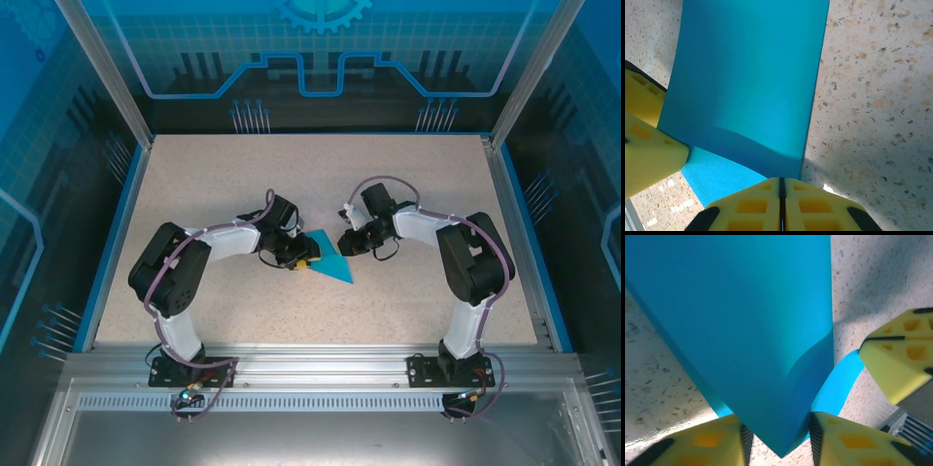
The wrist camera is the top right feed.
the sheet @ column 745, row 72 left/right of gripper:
left
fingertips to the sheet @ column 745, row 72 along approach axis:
5.7 cm
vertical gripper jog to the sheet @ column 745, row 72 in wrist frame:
up 4.4 cm
